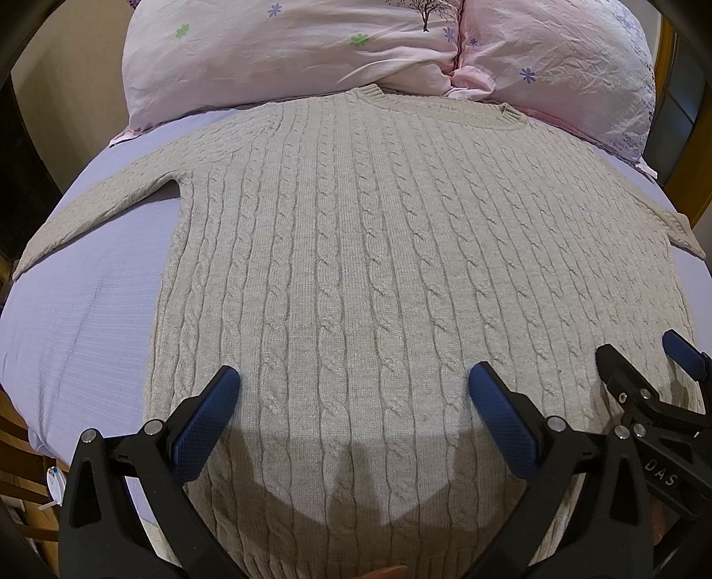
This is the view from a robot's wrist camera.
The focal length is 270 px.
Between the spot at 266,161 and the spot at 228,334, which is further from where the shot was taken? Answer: The spot at 266,161 is further away.
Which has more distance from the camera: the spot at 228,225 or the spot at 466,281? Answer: The spot at 228,225 is the more distant one.
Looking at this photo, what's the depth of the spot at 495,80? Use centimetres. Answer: 26.3cm.
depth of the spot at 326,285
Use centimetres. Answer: Somewhere near 13.7cm.
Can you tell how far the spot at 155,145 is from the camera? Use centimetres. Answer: It's about 25.2cm away.
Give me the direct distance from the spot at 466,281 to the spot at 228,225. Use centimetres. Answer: Roughly 14.7cm.
